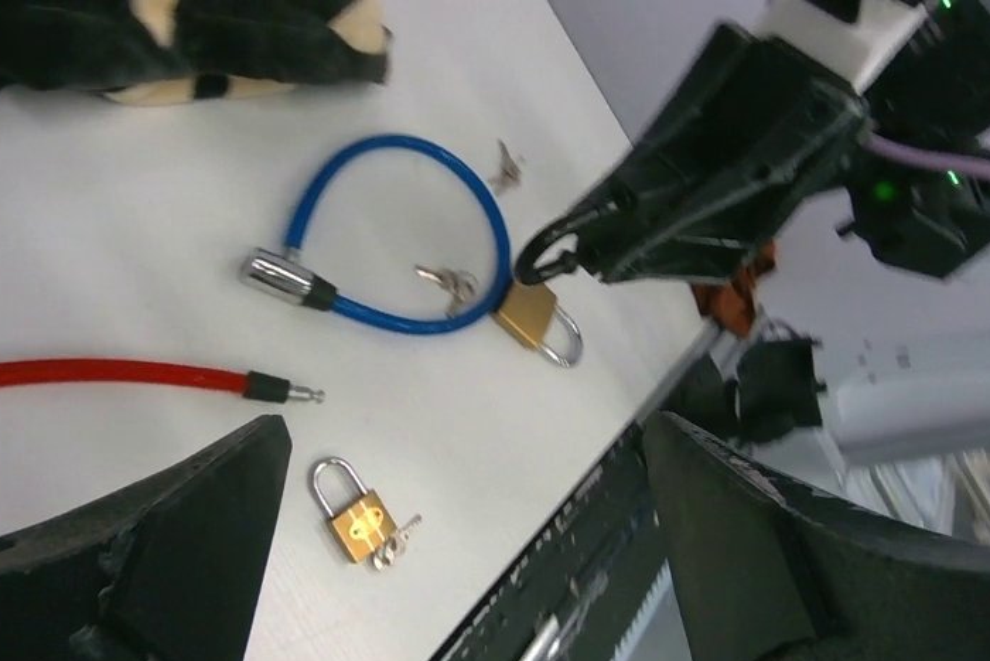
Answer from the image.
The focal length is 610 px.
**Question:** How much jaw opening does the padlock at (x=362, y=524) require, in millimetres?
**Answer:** Close to 33 millimetres.

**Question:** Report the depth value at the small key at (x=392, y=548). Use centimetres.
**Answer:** The small key at (x=392, y=548) sits about 40.4 centimetres away.

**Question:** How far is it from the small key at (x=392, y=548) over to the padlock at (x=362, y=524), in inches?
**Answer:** 1.2 inches or so.

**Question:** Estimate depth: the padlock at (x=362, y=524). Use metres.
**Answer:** I'd say 0.388 metres.

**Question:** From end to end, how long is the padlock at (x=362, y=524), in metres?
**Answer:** 0.066 metres or so.

